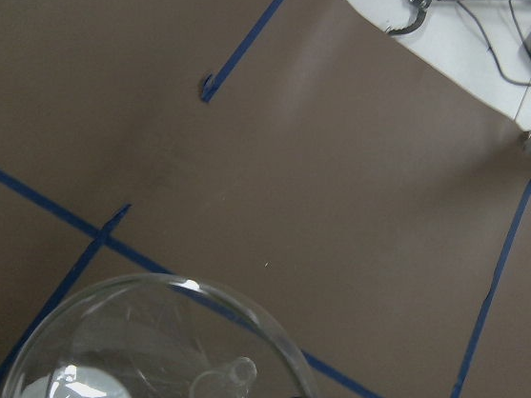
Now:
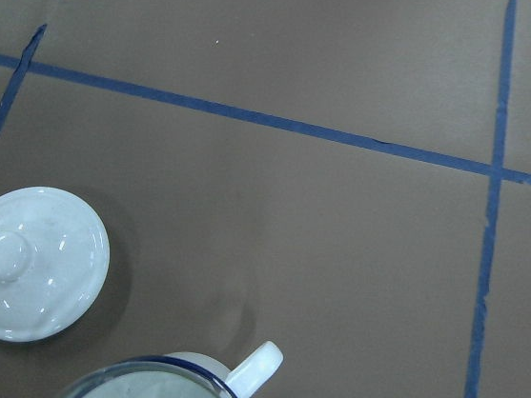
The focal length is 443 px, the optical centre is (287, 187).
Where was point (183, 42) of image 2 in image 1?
[240, 257]
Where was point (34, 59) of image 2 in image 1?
[112, 234]
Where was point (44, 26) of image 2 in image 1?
[127, 206]
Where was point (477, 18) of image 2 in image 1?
[461, 303]
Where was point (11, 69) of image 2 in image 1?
[91, 239]
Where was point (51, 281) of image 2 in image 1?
out of view
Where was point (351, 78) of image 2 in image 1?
[358, 329]
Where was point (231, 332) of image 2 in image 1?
out of view
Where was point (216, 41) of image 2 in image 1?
[266, 264]
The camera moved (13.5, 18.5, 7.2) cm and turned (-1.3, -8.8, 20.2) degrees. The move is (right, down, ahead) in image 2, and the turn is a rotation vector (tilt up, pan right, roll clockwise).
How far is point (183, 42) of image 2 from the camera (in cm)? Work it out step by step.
Same point in image 1: (240, 257)
Lens distortion: small
Corrected for the turn = (240, 257) rotated by (1.3, 8.8, -20.2) degrees = (332, 247)
Disparity in y = 247 - 42 = 205 px
Pixels from centre = 247 - 187 = 60 px
Depth = (focal length * move down - pixels from centre * move ahead) / disparity = (443 * 18.5 - 60 * 7.2) / 205 = (8195.5 - 432) / 205 = 7763.5 / 205 = 37.9 cm
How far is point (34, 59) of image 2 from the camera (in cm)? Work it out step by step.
Same point in image 1: (112, 234)
Lens distortion: small
Corrected for the turn = (112, 234) rotated by (1.3, 8.8, -20.2) degrees = (209, 266)
Disparity in y = 266 - 59 = 207 px
Pixels from centre = 266 - 187 = 79 px
Depth = (focal length * move down - pixels from centre * move ahead) / disparity = (443 * 18.5 - 79 * 7.2) / 207 = (8195.5 - 568.8) / 207 = 7626.7 / 207 = 36.8 cm
